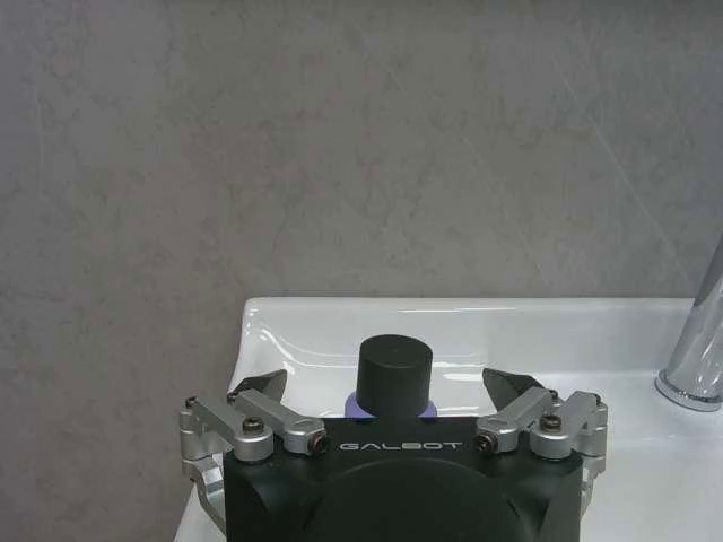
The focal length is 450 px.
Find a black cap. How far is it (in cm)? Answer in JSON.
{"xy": [395, 370], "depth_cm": 19.2}
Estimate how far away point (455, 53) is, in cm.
34.8
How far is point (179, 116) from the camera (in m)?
0.35
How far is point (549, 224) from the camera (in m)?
0.40
